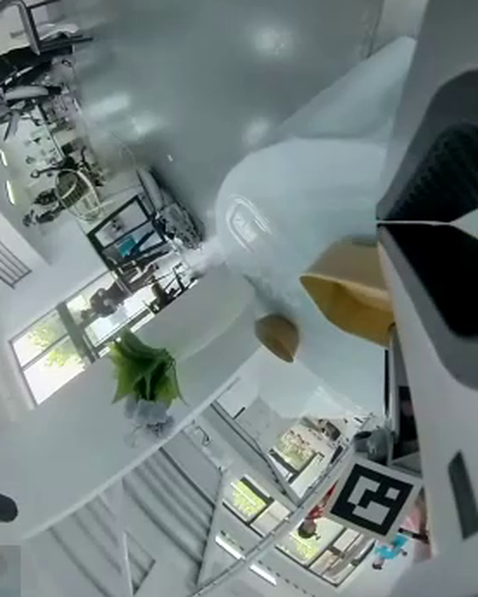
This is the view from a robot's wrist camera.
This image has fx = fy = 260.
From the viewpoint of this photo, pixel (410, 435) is 8.3 inches away.
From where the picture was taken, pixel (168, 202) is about 74.3 inches away.
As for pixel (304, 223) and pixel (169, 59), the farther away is pixel (169, 59).
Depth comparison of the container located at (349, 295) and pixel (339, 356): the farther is pixel (339, 356).
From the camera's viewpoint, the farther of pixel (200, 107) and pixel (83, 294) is pixel (83, 294).
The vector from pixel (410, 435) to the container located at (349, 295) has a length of 6.3 inches.
